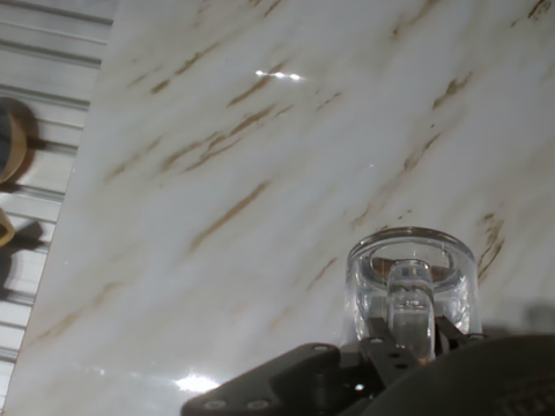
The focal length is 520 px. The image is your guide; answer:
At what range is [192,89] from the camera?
1.652ft

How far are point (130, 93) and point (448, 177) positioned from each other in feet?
1.006

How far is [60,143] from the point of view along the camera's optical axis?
0.492m

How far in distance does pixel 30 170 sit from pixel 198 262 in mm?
173

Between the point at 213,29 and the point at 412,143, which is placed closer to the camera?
the point at 412,143

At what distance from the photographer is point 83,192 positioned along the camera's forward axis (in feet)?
1.560

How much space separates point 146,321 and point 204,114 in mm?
193

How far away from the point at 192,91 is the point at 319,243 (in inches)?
7.41

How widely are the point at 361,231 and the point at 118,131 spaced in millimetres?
239

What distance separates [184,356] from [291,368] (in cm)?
33.2

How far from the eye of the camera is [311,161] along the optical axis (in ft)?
1.578

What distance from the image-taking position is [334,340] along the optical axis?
0.432m

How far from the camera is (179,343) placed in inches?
17.13

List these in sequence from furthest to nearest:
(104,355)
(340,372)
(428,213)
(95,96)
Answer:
(95,96) → (428,213) → (104,355) → (340,372)

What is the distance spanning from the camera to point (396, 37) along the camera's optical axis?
520 millimetres

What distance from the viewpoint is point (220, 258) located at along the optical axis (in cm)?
45.6

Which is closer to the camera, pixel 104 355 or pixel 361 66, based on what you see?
pixel 104 355

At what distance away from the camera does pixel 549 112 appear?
49.4 cm

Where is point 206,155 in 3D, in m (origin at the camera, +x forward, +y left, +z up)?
(0.484, 0.064, 0.048)

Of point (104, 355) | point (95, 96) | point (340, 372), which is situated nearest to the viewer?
point (340, 372)

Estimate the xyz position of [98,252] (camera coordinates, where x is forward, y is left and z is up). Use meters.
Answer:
(0.459, 0.151, -0.038)

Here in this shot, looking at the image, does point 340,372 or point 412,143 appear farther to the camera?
point 412,143

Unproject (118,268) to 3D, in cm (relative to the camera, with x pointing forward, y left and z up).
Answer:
(45.4, 13.3, -5.1)
